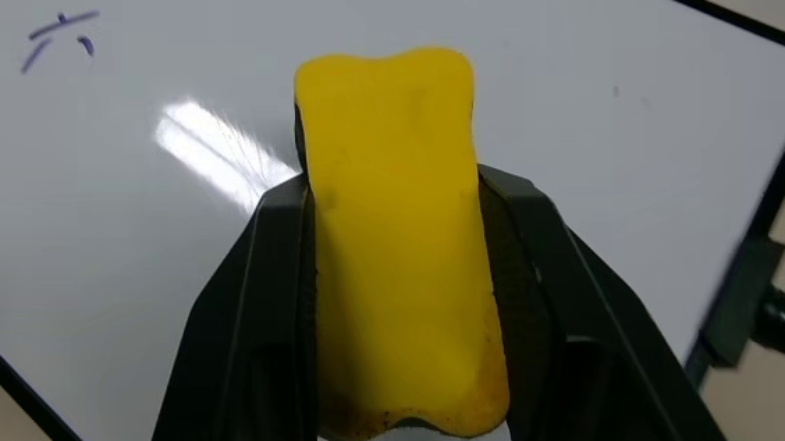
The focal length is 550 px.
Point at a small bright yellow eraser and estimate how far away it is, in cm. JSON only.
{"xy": [408, 326], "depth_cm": 8.3}
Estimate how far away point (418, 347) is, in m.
0.082
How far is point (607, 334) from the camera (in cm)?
6.2
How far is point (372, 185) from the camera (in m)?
0.093
